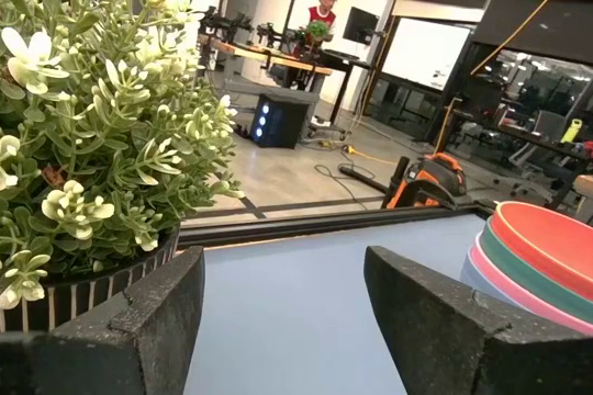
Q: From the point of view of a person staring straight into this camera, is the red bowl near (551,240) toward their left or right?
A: left
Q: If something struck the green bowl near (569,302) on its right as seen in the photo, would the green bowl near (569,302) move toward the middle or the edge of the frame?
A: the middle
